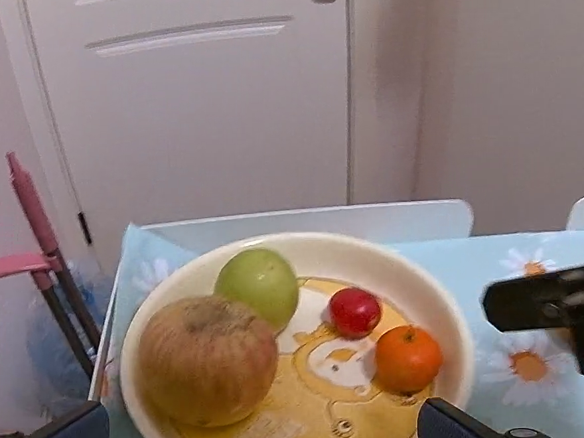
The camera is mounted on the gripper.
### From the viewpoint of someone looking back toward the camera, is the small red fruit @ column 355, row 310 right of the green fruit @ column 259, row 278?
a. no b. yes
a

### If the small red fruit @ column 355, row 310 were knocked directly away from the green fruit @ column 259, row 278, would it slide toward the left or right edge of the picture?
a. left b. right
b

